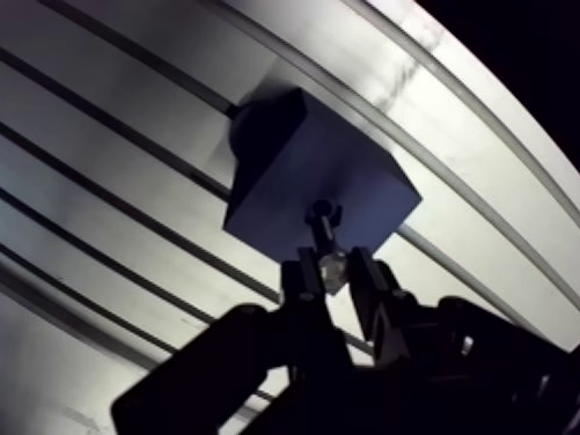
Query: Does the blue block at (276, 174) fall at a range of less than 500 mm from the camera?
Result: yes
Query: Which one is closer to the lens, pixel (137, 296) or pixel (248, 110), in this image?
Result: pixel (248, 110)
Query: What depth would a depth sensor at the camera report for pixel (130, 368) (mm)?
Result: 355 mm
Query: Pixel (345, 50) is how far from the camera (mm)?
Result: 253 mm
